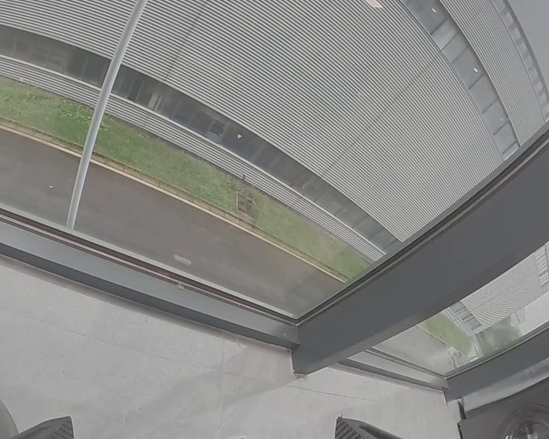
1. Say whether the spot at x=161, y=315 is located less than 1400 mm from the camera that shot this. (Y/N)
Y
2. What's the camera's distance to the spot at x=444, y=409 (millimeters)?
Seen from the camera, the spot at x=444, y=409 lies at a depth of 1424 mm.
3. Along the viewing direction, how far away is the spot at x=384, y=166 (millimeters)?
Measured from the camera, the spot at x=384, y=166 is 568 mm away.
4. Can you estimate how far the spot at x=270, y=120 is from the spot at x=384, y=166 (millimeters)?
A string stretched from the spot at x=384, y=166 to the spot at x=270, y=120 would measure 247 mm.
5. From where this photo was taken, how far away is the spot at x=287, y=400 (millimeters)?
In this image, the depth of the spot at x=287, y=400 is roughly 691 mm.
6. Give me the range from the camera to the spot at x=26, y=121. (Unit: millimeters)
The spot at x=26, y=121 sits 369 mm from the camera.
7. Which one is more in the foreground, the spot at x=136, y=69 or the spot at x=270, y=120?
Between the spot at x=136, y=69 and the spot at x=270, y=120, the one that comes first in depth is the spot at x=136, y=69.
